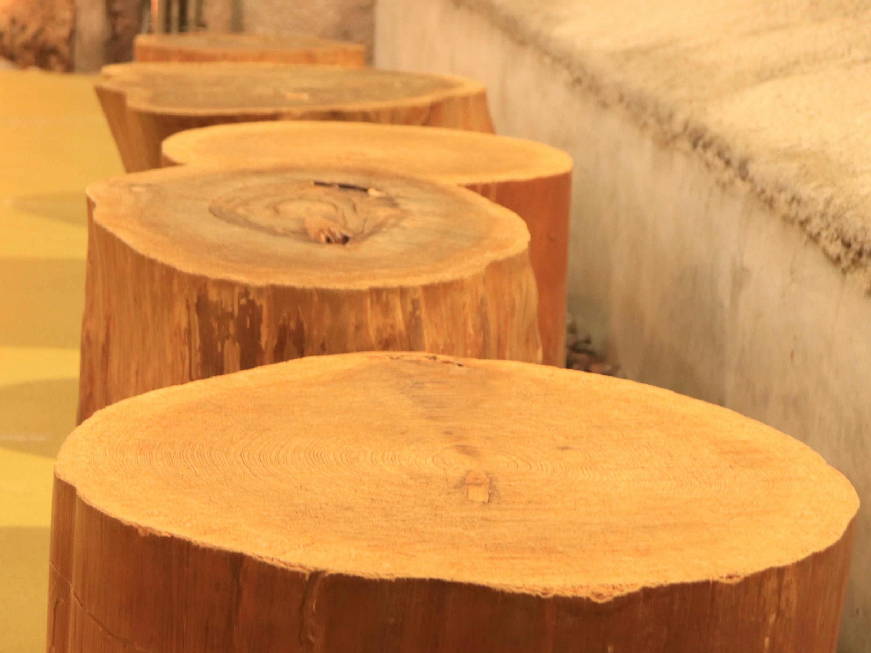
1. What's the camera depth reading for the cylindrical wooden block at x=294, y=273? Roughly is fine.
about 1.5m
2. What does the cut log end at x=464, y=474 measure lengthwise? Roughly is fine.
about 0.4m
